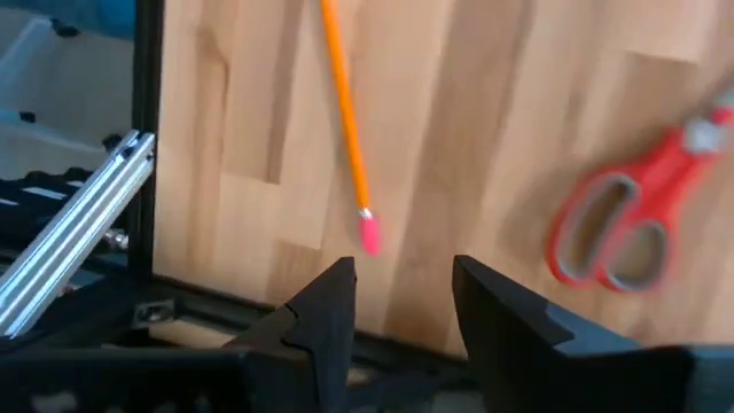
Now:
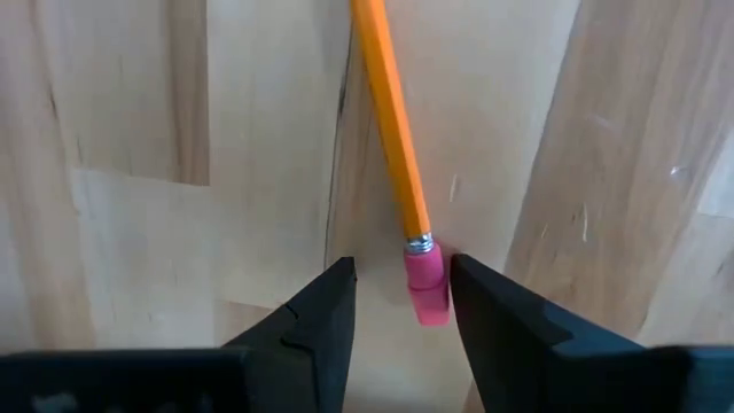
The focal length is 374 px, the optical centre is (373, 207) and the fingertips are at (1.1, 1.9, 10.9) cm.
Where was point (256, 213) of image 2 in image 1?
[298, 198]
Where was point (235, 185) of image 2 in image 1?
[290, 184]
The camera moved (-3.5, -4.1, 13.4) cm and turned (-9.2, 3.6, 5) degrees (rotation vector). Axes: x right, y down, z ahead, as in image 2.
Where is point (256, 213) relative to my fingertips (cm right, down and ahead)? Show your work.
Match in image 1: (298, 198)
Lens distortion: small
Without the rotation = (298, 198) rotated by (9.2, -3.6, -5) degrees = (269, 145)
Disparity in y = 145 - 213 = -68 px
Pixels from centre = 145 - 207 = -62 px
Depth = (focal length · move down - pixels from centre · move ahead) / disparity = (374 · (-4.1) - (-62) · 13.4) / (-68) = (-1533.4 - (-830.8)) / (-68) = -702.6 / (-68) = 10.3 cm
Right of the camera = (x - centre x) · depth / focal length = (256 - 373) · 10.3 / 374 = -3.2 cm
Down from the camera = (y - centre y) · depth / focal length = (213 - 207) · 10.3 / 374 = 0.2 cm
From the fingertips = (right, down, depth) - fingertips = (-3.2, 0.2, 10.3) - (1.1, 1.9, 10.9) = (-4.3, -1.7, -0.6) cm
Between the fingers? maybe
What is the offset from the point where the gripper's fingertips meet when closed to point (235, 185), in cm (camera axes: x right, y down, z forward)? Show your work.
Match in image 1: (290, 184)
Lens distortion: small
Without the rotation = (290, 184) rotated by (9.2, -3.6, -5) degrees = (258, 131)
Disparity in y = 131 - 185 = -54 px
Pixels from centre = 131 - 207 = -76 px
Depth = (focal length · move down - pixels from centre · move ahead) / disparity = (374 · (-4.1) - (-76) · 13.4) / (-54) = (-1533.4 - (-1018.4)) / (-54) = -515 / (-54) = 9.5 cm
Right of the camera = (x - centre x) · depth / focal length = (235 - 373) · 9.5 / 374 = -3.5 cm
Down from the camera = (y - centre y) · depth / focal length = (185 - 207) · 9.5 / 374 = -0.6 cm
From the fingertips = (right, down, depth) - fingertips = (-3.5, -0.6, 9.5) - (1.1, 1.9, 10.9) = (-4.6, -2.5, -1.4) cm
Between the fingers? no
